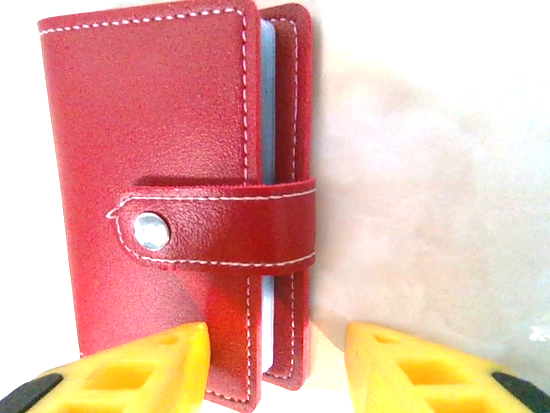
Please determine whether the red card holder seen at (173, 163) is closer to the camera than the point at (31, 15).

yes

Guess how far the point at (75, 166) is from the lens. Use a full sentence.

The depth of the point at (75, 166) is 9.2 centimetres.

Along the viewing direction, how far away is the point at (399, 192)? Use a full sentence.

From the lens, the point at (399, 192) is about 8.1 centimetres away.

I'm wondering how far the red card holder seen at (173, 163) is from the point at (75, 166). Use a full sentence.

The real-world distance between the point at (75, 166) and the red card holder seen at (173, 163) is approximately 3.3 centimetres.

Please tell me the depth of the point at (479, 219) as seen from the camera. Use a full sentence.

The point at (479, 219) appears at a camera distance of 7.5 centimetres.

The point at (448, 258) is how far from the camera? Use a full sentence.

In this image, the depth of the point at (448, 258) is roughly 7.9 centimetres.

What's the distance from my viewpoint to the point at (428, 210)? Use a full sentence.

Relative to the camera, the point at (428, 210) sits at a depth of 7.9 centimetres.

